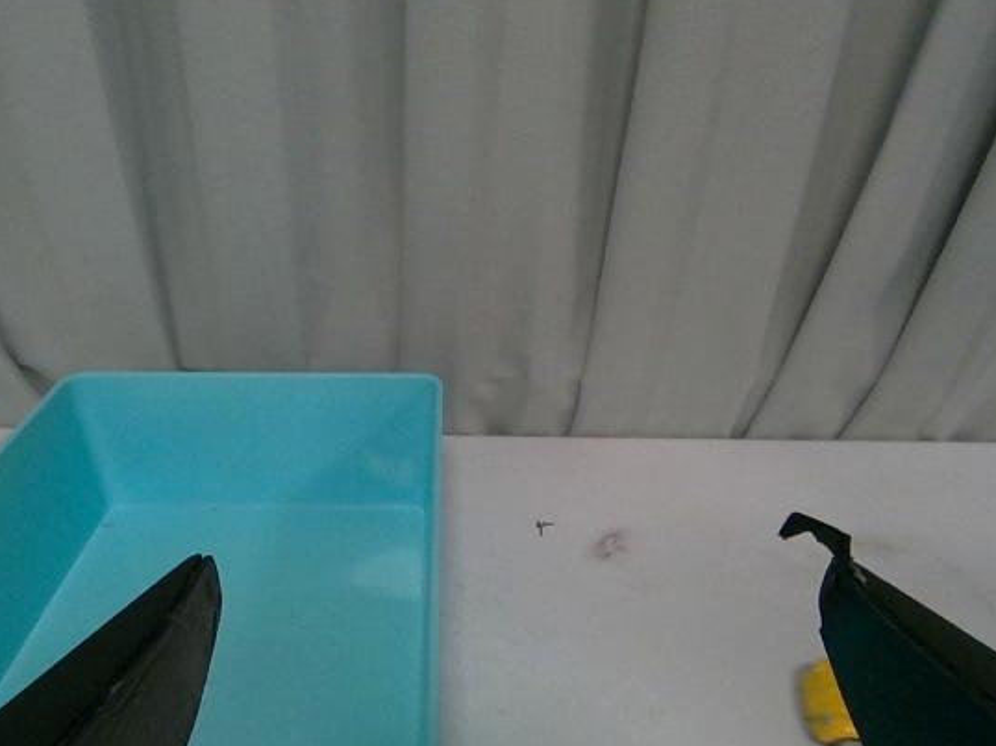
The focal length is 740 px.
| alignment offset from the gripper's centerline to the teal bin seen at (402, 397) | 3.1 centimeters to the left, then 16.4 centimeters down. |
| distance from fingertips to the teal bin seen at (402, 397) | 37.6 centimeters. |
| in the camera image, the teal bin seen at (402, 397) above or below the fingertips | Above. |
